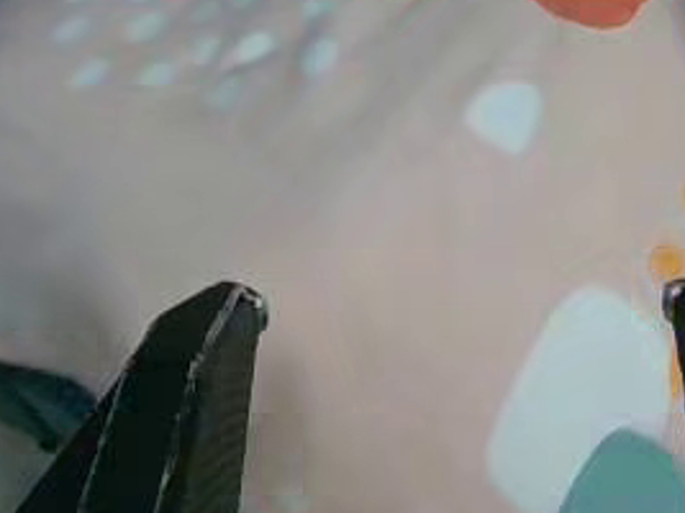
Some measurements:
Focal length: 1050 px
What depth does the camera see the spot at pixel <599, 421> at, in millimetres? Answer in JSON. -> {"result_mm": 302}
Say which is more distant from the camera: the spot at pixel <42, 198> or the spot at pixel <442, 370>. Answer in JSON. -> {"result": "spot at pixel <42, 198>"}
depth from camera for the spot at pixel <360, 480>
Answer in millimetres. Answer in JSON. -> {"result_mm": 310}
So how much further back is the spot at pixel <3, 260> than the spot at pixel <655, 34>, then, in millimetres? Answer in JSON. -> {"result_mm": 53}
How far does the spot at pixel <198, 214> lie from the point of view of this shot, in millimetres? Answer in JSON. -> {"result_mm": 332}
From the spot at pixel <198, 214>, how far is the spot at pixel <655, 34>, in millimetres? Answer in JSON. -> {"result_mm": 153}
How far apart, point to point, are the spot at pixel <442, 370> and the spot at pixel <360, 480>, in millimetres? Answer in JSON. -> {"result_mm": 41}
